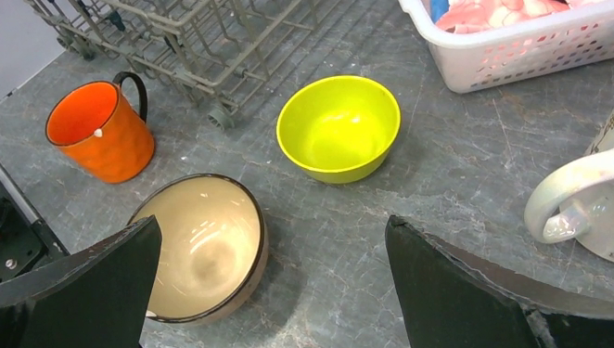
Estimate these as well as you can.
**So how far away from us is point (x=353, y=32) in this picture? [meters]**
about 0.510 m

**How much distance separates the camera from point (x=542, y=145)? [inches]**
about 14.8 in

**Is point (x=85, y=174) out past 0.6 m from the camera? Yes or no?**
no

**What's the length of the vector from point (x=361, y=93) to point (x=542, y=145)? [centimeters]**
about 16.9 cm

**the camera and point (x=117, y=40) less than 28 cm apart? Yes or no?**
no

